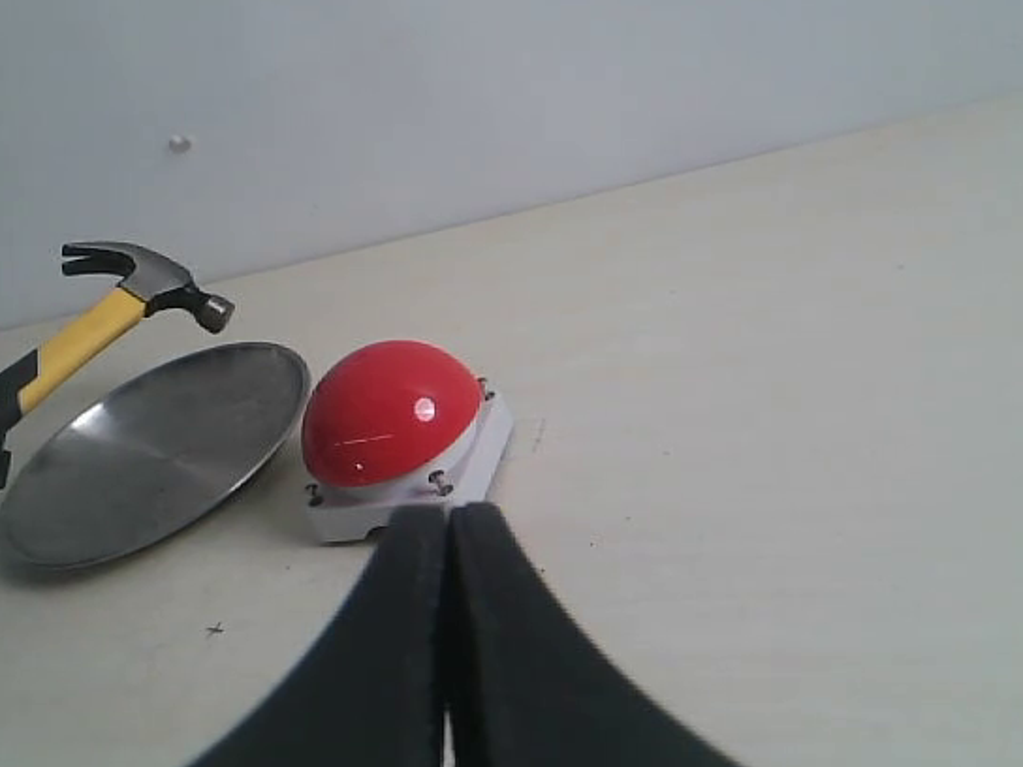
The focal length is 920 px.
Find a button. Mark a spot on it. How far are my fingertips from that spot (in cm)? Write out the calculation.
Where the fingertips would meet: at (449, 577), depth: about 12.0 cm
Button: at (388, 410), depth: about 42.5 cm
Forward = object depth - fingertip depth = 42.5 - 12.0 = 30.5 cm
Right of the fingertips: about -2.4 cm
Down from the fingertips: about 0.9 cm
Straight-line distance = sqrt(forward^2 + right^2 + down^2) = sqrt(30.5^2 + (-2.4)^2 + 0.9^2) = 30.6 cm
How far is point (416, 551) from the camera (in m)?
0.101
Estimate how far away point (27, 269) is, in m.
0.870
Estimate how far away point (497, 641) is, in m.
0.083
